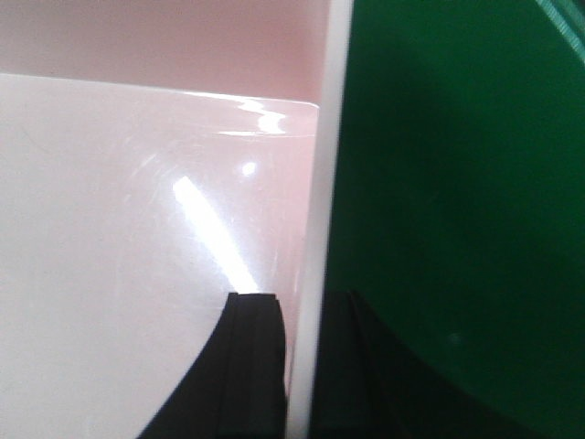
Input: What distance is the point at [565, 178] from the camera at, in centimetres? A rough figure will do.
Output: 20
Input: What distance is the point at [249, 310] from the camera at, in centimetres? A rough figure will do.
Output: 10
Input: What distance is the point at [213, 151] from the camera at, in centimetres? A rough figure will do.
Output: 20
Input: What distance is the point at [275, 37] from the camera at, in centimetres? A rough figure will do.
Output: 16
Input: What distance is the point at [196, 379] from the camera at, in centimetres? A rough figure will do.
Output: 8
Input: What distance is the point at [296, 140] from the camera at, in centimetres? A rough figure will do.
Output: 20
